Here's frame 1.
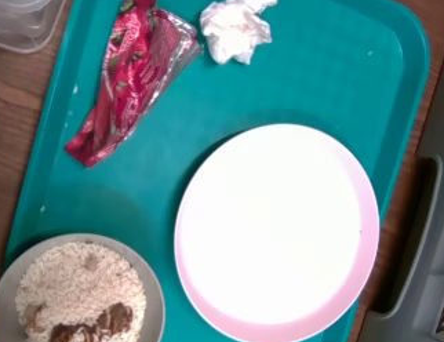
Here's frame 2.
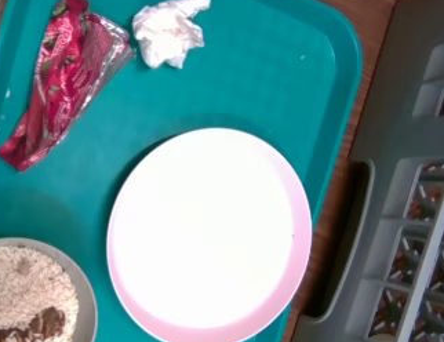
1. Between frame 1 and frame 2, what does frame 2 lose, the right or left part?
Left
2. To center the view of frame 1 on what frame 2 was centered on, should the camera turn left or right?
Right
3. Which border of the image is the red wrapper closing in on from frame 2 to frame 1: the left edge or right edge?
Right edge
